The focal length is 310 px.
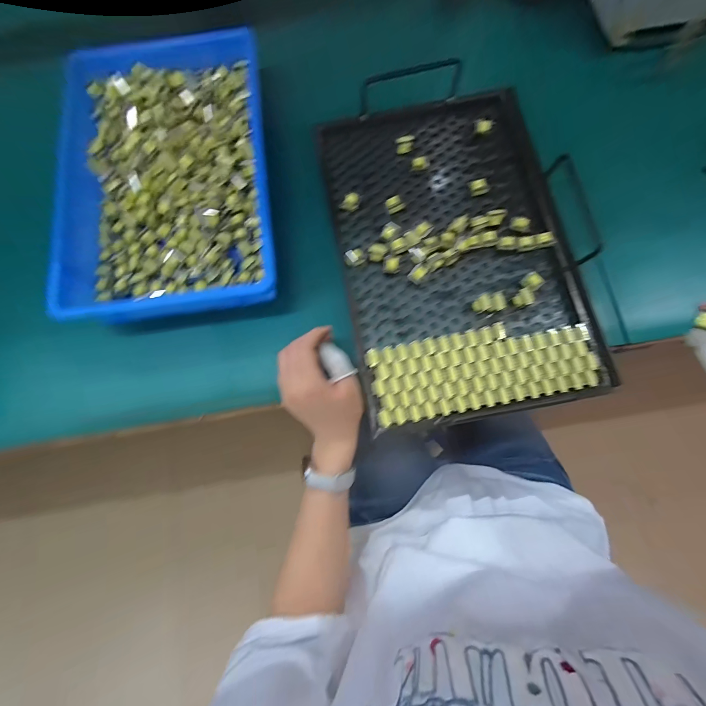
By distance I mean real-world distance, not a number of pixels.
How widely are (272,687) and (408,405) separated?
0.865 feet

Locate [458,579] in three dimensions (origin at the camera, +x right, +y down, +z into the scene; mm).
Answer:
(105, 226, 311)

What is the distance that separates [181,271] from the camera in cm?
37.9

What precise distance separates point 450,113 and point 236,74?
0.29m

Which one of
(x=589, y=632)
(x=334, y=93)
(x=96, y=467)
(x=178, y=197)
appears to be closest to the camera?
(x=589, y=632)

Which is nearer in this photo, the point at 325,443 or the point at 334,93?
the point at 325,443

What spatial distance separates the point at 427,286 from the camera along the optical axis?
387 mm

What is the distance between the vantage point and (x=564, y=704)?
0.656ft

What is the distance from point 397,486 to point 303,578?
0.550ft

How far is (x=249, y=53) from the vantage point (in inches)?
15.16

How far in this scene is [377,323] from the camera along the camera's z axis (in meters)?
0.38

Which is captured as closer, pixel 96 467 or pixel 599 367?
pixel 599 367

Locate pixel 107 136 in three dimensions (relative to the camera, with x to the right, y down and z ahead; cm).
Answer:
(-32.0, -28.2, 40.4)

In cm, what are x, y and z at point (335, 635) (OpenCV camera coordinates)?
(-1.7, 28.0, 30.9)

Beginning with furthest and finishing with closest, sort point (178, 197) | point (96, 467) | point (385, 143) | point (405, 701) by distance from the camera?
point (96, 467) → point (385, 143) → point (178, 197) → point (405, 701)

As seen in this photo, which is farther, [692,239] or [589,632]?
[692,239]

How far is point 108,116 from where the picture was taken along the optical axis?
404mm

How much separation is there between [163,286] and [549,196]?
0.49 meters

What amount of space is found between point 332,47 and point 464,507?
70.8 centimetres

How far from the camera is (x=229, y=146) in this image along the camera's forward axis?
39.7cm

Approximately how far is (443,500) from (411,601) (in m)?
0.15

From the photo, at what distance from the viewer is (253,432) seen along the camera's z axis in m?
0.96

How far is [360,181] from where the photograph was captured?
42.2 cm
